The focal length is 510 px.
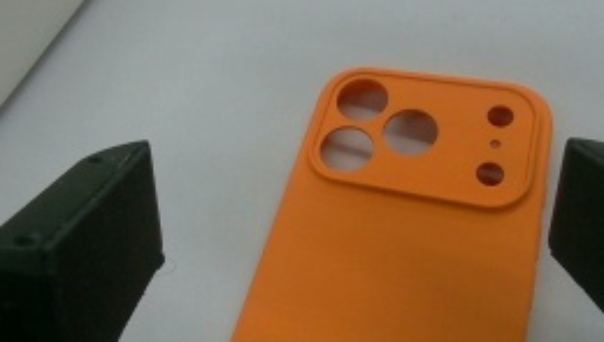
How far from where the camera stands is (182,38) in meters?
0.221

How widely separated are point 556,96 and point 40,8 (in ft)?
0.682

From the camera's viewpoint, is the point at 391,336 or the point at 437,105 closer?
the point at 391,336

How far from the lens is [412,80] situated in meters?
0.168

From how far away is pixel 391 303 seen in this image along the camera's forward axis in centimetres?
13.4

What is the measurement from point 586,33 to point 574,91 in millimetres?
26

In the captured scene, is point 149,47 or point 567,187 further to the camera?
point 149,47

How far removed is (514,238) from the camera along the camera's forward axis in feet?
0.446

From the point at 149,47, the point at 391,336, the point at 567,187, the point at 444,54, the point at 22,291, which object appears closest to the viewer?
the point at 22,291

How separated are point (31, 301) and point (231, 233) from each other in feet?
0.343

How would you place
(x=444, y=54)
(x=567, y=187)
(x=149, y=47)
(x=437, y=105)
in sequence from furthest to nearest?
(x=149, y=47) > (x=444, y=54) > (x=437, y=105) > (x=567, y=187)

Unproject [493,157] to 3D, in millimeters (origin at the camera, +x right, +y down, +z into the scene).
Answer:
(57, -4, 148)

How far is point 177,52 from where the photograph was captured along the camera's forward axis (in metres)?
0.217

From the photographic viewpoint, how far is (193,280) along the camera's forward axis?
162mm

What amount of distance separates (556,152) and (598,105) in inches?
0.90

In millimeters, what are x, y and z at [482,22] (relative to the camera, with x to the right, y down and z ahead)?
(68, -56, 188)

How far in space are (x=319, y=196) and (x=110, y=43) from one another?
135 mm

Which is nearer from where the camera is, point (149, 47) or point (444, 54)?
point (444, 54)

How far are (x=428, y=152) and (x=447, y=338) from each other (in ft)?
0.182

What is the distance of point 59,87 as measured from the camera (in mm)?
223

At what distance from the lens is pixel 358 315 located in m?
0.134

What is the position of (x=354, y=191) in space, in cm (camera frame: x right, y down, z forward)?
(1.6, 0.6, 15.3)

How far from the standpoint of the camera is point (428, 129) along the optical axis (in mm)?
166
